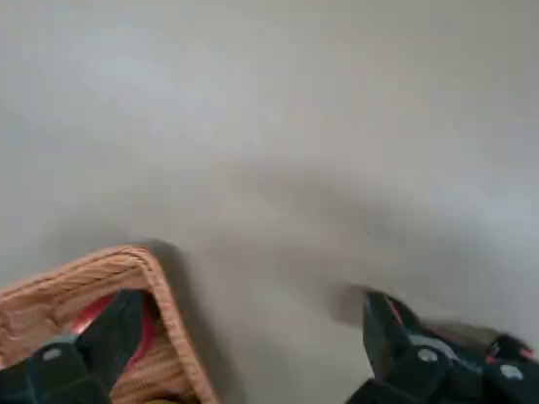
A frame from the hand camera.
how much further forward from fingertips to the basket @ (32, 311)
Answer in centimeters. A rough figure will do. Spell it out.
Twenty-four centimetres.
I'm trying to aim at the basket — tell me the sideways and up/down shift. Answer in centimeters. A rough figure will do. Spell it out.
Left: twenty-six centimetres, then down: thirteen centimetres.
